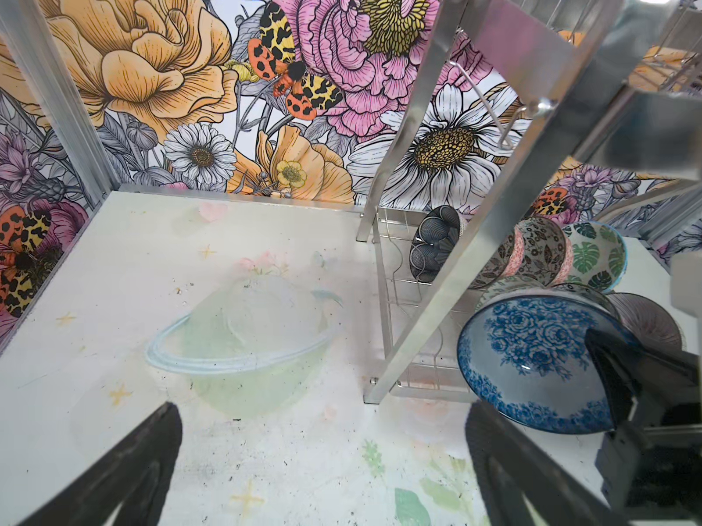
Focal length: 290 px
How far into the scene is the spot at (509, 103), counting from the camera?

509 mm

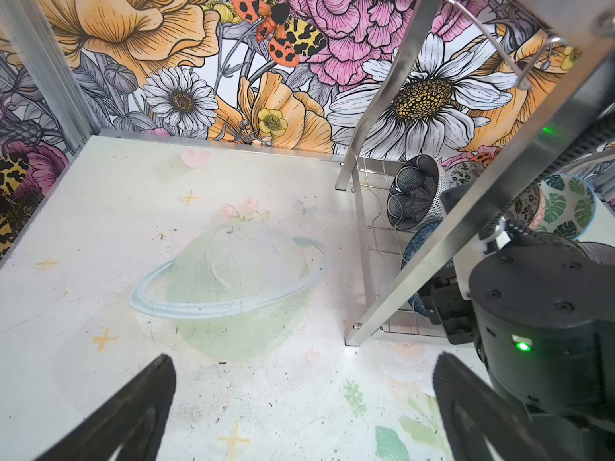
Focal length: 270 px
How far into the scene is the spot at (138, 29), counting from the camera?

401 mm

